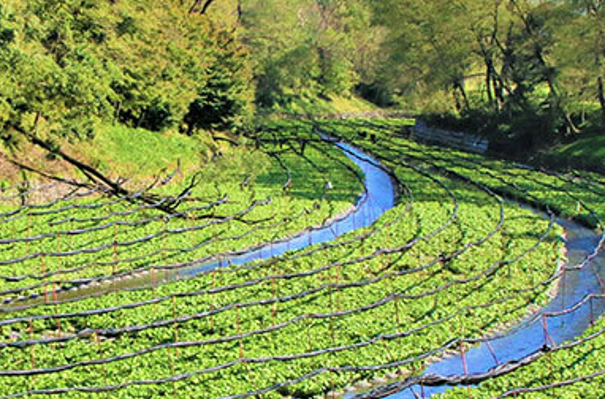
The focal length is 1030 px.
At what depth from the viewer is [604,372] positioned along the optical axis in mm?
23317

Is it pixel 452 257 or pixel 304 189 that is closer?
pixel 452 257

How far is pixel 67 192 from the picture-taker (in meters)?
48.1

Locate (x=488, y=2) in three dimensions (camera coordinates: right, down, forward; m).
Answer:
(13.35, -14.26, 77.85)

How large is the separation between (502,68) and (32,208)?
4962cm

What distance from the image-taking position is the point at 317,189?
55.1 metres

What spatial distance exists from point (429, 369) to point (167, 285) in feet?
29.5

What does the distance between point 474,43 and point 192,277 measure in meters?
53.0

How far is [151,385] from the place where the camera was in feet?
71.2

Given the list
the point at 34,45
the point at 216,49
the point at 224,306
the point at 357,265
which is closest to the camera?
the point at 224,306

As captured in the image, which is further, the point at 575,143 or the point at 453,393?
the point at 575,143

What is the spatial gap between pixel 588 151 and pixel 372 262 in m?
39.4

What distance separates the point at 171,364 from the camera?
76.0ft

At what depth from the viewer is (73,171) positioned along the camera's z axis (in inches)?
2028

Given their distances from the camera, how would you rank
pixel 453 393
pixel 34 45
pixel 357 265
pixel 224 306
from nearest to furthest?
pixel 453 393
pixel 224 306
pixel 357 265
pixel 34 45

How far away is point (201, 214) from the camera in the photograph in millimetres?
43218

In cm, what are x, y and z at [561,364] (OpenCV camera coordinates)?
(599, 387, 2457)

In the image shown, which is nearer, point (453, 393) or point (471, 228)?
point (453, 393)

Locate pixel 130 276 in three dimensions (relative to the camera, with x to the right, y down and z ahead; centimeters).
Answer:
(-559, 250, 3305)

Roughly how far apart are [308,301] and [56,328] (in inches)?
289

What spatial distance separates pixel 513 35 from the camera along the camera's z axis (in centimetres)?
8013

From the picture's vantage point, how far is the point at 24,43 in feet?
131

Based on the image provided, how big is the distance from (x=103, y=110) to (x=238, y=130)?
23.2 m
